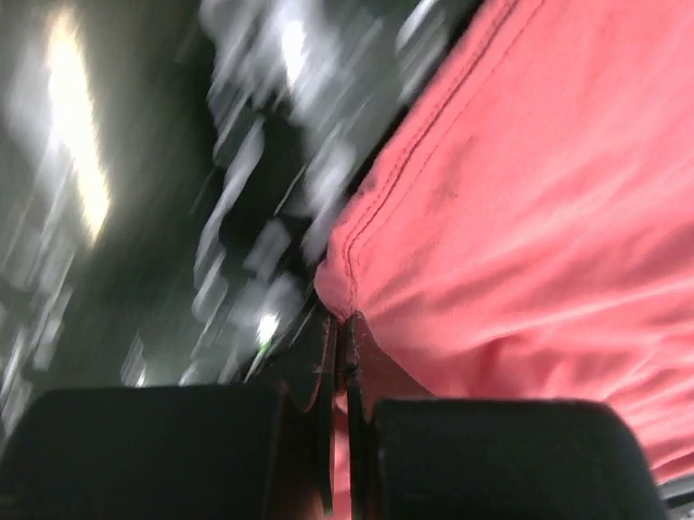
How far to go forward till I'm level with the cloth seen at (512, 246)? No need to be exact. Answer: 0.02 meters
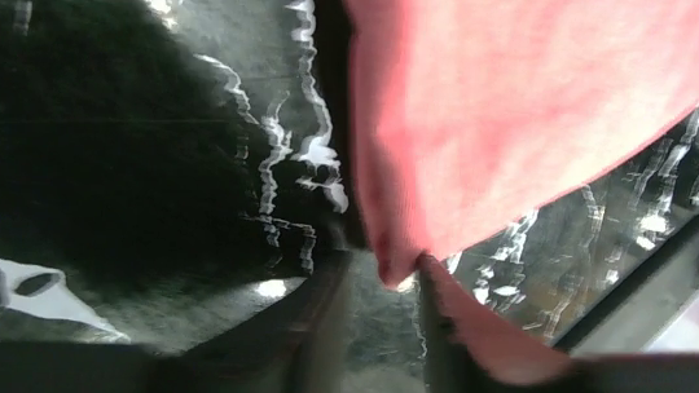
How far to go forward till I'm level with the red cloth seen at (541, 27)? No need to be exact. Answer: 0.04 meters
